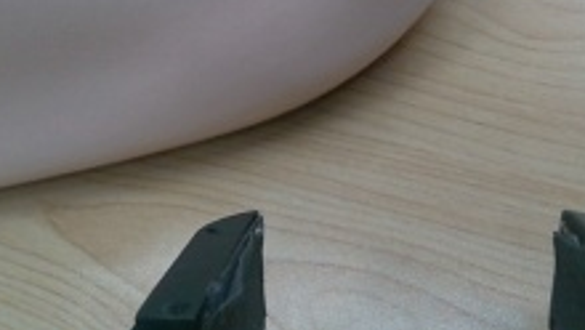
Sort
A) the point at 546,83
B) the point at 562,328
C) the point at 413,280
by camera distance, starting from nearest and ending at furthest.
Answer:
the point at 562,328
the point at 413,280
the point at 546,83

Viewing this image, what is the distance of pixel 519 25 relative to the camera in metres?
0.165

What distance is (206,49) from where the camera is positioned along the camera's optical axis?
13.1 cm

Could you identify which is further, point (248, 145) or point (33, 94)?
point (248, 145)

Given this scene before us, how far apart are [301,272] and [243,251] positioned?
0.047 metres

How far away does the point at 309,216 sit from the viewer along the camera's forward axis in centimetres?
13.9

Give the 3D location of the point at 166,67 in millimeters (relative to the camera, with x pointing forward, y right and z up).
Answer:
(132, -27, 21)

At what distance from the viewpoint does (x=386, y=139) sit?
0.149 meters

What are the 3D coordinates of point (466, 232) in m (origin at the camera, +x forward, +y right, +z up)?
(0.127, 0.040, -0.015)

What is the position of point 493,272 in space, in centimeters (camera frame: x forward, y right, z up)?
(12.0, 4.4, -2.3)

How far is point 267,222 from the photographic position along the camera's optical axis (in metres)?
0.141

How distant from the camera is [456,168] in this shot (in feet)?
0.455

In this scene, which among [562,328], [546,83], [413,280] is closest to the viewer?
[562,328]

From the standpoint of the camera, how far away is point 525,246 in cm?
12.2

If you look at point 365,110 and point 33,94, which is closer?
point 33,94

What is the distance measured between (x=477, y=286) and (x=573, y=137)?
0.048 m

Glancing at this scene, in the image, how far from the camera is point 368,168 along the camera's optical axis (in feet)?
0.474

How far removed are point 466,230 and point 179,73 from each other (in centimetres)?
7.3

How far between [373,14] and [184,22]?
0.044 meters

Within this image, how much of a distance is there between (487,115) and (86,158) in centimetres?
10.1

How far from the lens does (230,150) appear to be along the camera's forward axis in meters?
0.157

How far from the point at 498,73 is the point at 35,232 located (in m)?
0.128
